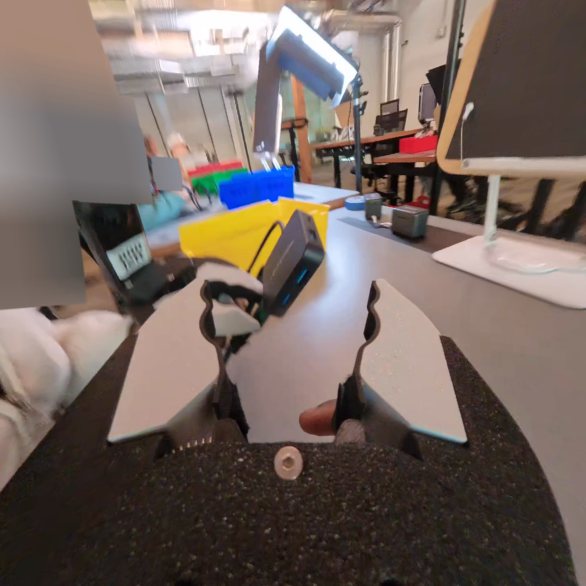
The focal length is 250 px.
how far behind the spot at pixel (501, 327), depth-wise, is the spot at pixel (370, 236)?
Options: 320 mm | 162 mm
320 mm
Checking: how far is the spot at pixel (0, 347) from my camera right now?
Options: 181 mm | 94 mm | 49 mm
181 mm
What's the distance to the spot at pixel (368, 229) from the camera position?
Options: 6591 mm | 1438 mm | 3079 mm | 672 mm
672 mm
How far is the spot at pixel (370, 236) from the spot at pixel (548, 423)?
Options: 307 mm | 489 mm
489 mm
Estimate the camera's range to the spot at pixel (192, 414).
Options: 65 mm | 112 mm | 194 mm
65 mm
Checking: how far is the spot at pixel (583, 520) from my camera right now?
Options: 157 mm | 282 mm | 87 mm | 509 mm
157 mm
